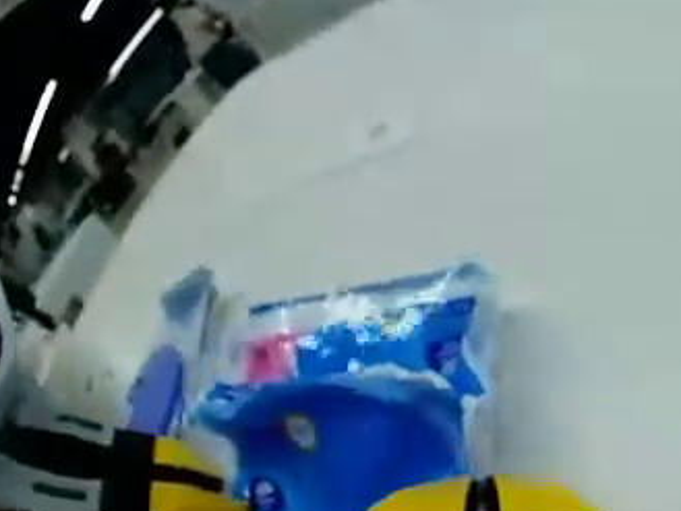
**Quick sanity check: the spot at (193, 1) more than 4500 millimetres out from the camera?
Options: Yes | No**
No

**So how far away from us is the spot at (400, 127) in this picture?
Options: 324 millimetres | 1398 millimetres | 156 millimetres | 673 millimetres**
324 millimetres

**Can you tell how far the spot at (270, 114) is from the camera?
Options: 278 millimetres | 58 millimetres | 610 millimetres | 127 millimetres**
610 millimetres

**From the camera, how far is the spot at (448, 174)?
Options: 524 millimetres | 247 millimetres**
247 millimetres

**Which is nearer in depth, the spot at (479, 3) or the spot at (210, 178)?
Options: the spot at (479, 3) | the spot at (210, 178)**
the spot at (479, 3)

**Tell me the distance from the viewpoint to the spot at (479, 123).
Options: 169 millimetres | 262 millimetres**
262 millimetres

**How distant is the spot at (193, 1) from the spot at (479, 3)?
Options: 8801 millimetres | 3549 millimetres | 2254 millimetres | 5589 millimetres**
3549 millimetres

